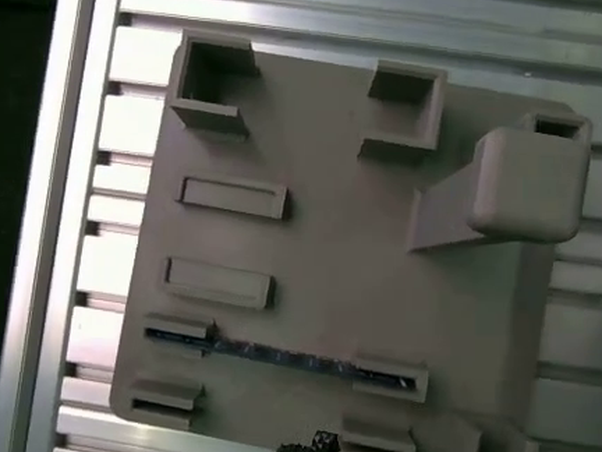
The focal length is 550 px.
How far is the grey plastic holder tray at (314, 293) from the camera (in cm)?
29.0
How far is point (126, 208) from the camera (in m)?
0.31
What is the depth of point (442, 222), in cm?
22.3
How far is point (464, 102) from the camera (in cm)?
28.9
